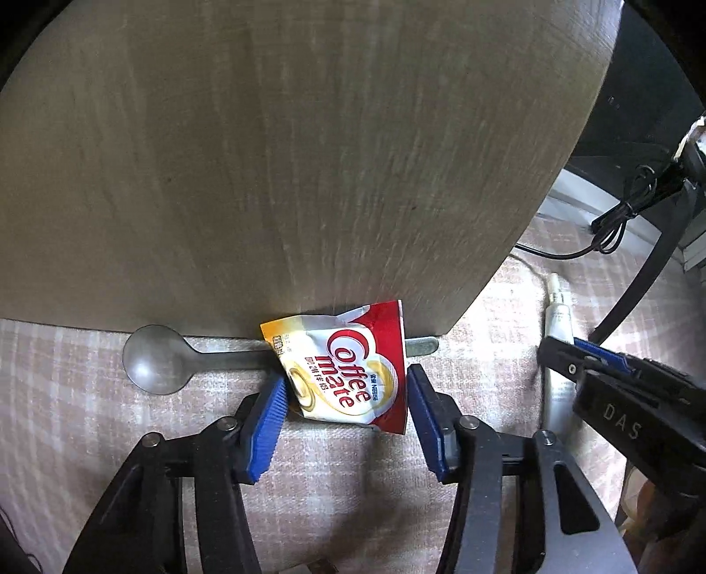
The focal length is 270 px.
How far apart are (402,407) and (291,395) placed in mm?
45

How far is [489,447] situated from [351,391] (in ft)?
0.184

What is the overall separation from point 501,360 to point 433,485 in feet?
0.238

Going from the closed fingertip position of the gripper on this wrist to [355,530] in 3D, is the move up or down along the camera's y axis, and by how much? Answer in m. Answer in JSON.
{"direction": "down", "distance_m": 0.068}

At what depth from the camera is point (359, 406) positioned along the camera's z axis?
0.332ft

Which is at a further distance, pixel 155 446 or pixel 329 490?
pixel 329 490

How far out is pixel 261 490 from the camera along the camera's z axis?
0.090 meters

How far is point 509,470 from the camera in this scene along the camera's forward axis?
6.1cm

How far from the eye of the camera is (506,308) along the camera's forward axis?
13.6cm

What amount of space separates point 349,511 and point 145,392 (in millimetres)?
110

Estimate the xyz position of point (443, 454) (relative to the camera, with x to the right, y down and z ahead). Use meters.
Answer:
(0.026, 0.045, 0.065)

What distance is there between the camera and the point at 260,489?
0.090 m

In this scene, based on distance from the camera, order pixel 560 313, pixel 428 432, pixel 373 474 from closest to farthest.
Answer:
pixel 428 432 < pixel 373 474 < pixel 560 313

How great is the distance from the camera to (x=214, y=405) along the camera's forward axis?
0.104 metres

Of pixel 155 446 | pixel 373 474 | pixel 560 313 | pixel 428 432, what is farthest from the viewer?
pixel 560 313

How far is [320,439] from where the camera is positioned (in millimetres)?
103

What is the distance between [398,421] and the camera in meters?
0.102

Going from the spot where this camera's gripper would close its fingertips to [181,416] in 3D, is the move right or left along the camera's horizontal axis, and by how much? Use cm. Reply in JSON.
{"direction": "left", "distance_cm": 7.8}

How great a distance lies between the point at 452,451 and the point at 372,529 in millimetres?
66

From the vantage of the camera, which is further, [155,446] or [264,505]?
[264,505]

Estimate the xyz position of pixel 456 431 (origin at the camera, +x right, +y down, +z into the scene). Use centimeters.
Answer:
(3.2, 4.1, 7.1)

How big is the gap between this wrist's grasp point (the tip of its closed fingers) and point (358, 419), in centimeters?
3.3

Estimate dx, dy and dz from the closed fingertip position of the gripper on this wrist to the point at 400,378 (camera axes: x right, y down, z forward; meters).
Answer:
(0.019, -0.003, -0.029)

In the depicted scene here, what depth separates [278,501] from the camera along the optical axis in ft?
0.291

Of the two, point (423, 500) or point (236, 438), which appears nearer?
point (236, 438)

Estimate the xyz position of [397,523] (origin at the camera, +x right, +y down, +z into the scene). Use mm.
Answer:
(21, 102, 89)
